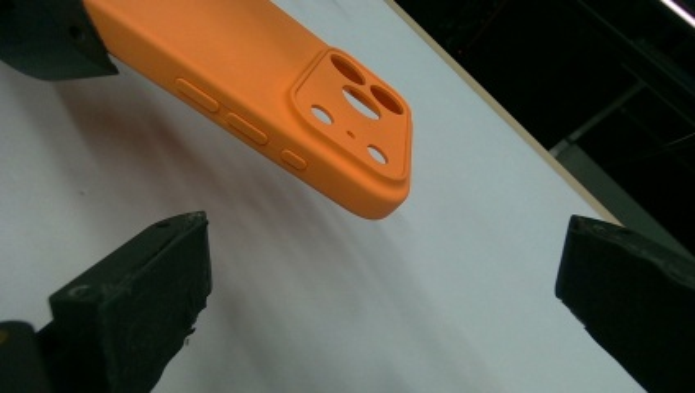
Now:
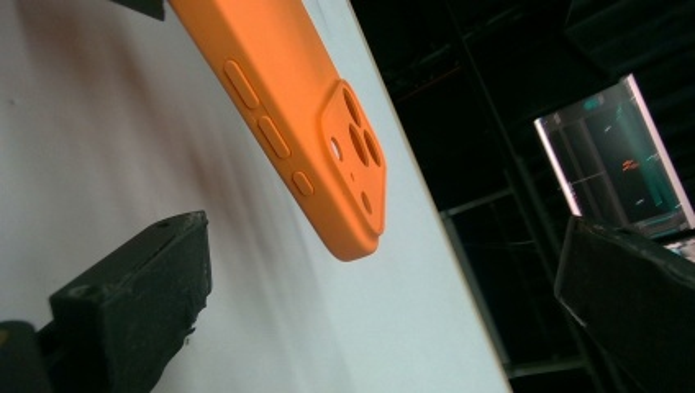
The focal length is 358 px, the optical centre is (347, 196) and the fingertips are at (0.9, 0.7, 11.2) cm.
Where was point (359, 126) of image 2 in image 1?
[362, 84]
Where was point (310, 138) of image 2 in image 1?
[283, 115]
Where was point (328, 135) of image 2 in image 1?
[306, 105]
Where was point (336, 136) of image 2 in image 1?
[321, 103]
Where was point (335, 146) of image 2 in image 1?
[323, 113]
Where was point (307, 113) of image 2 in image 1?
[275, 94]
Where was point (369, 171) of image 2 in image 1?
[381, 122]
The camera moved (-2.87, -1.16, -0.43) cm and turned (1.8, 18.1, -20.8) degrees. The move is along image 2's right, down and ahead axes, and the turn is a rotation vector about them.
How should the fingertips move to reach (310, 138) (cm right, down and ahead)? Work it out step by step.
Match in image 1: (283, 115)
Lens distortion: small
Corrected for the turn = (283, 115) rotated by (-1.8, -18.1, 20.8) degrees = (195, 79)
Parallax in x = 195 - 310 = -115 px
Pixels from centre = 195 - 347 = -152 px
Depth = (focal length * move right - pixels from centre * move ahead) / parallax = (358 * (-2.87) - (-152) * (-0.43)) / (-115) = (-1027.46 - 65.36) / (-115) = -1092.82 / (-115) = 9.5 cm
Right of the camera = (x - centre x) * depth / focal length = (310 - 347) * 9.5 / 358 = -1.0 cm
Down from the camera = (y - centre y) * depth / focal length = (138 - 196) * 9.5 / 358 = -1.5 cm
Offset = (right, down, depth) - fingertips = (-1.0, -1.5, 9.5) - (0.9, 0.7, 11.2) = (-1.9, -2.2, -1.7) cm
If I closed now, would that point be between the fingertips? no
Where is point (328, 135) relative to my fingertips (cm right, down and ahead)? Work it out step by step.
Match in image 1: (306, 105)
Lens distortion: small
Corrected for the turn = (306, 105) rotated by (-1.8, -18.1, 20.8) degrees = (224, 80)
Parallax in x = 224 - 328 = -104 px
Pixels from centre = 224 - 347 = -123 px
Depth = (focal length * move right - pixels from centre * move ahead) / parallax = (358 * (-2.87) - (-123) * (-0.43)) / (-104) = (-1027.46 - 52.89) / (-104) = -1080.35 / (-104) = 10.4 cm
Right of the camera = (x - centre x) * depth / focal length = (328 - 347) * 10.4 / 358 = -0.6 cm
Down from the camera = (y - centre y) * depth / focal length = (135 - 196) * 10.4 / 358 = -1.8 cm
Offset = (right, down, depth) - fingertips = (-0.6, -1.8, 10.4) - (0.9, 0.7, 11.2) = (-1.5, -2.5, -0.8) cm
If I closed now, would that point be between the fingertips? no
